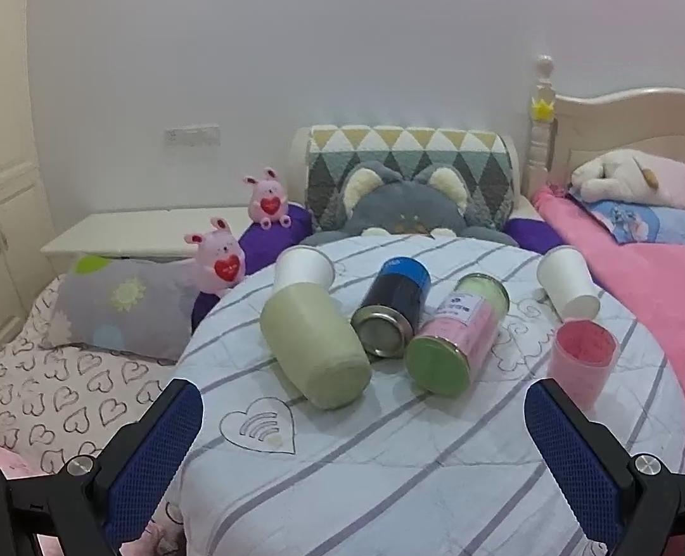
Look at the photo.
How far would I have to move to get from the pale green cup at pixel (314, 347) to point (560, 444) in a straight line? 24.4 centimetres
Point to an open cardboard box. no open cardboard box visible
camera to point (622, 85) distance pls 103.3 centimetres
At which pixel can you see a heart-print bed, and how far away, in centimeters? (53, 392), 83.4 centimetres
How far does point (481, 49) lie from the point of view of this shot? 108.2 centimetres
Can you measure point (488, 372) to the pink-labelled can at pixel (457, 339)? 7.6 centimetres
Is it the striped quilt at pixel (402, 474) or point (107, 89) that's farther from the camera? point (107, 89)
